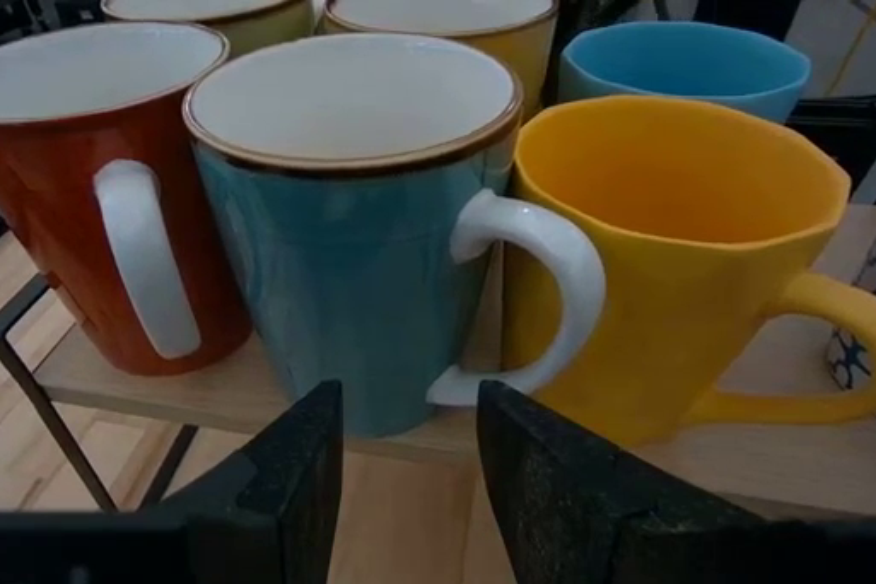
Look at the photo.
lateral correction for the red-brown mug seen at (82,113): Left
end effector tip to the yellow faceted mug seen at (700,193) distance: 0.138 m
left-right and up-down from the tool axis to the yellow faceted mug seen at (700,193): Right 0.101 m, then up 0.030 m
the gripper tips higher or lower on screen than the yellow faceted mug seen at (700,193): Lower
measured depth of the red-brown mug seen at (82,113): 0.149 m
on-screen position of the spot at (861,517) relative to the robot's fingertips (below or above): Below
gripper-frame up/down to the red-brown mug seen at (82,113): Up 0.055 m
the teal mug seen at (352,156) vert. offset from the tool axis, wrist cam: Up 0.046 m
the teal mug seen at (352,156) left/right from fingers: Left 0.013 m
